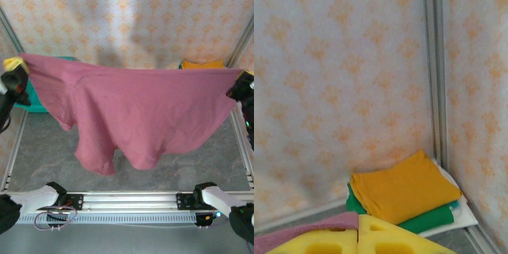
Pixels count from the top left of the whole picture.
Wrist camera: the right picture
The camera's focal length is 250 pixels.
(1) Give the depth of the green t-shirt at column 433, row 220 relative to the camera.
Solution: The camera is 25 in from the green t-shirt at column 433, row 220.
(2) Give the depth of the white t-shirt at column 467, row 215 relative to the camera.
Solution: The camera is 27 in from the white t-shirt at column 467, row 215.
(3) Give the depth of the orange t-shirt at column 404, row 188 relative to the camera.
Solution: The camera is 27 in from the orange t-shirt at column 404, row 188.
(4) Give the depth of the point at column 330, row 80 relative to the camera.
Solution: The camera is 24 in from the point at column 330, row 80.
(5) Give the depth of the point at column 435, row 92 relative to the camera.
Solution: The camera is 27 in from the point at column 435, row 92.
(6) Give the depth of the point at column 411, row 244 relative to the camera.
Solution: The camera is 3 in from the point at column 411, row 244.
